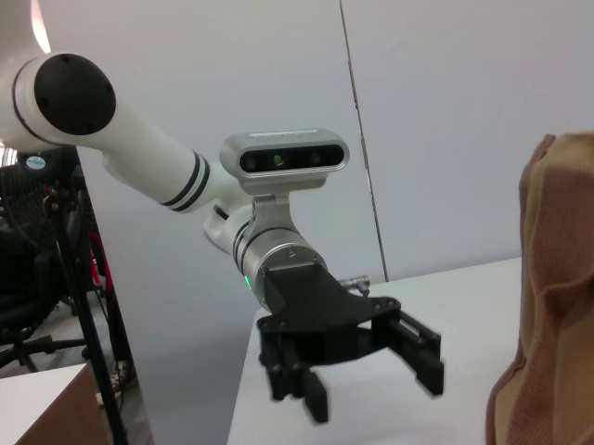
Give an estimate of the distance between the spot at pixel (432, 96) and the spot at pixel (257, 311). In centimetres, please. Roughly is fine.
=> 44cm
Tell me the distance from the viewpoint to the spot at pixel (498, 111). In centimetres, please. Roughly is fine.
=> 84cm
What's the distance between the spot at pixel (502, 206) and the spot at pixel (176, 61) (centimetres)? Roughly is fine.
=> 55cm
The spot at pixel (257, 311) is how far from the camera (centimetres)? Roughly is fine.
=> 93cm
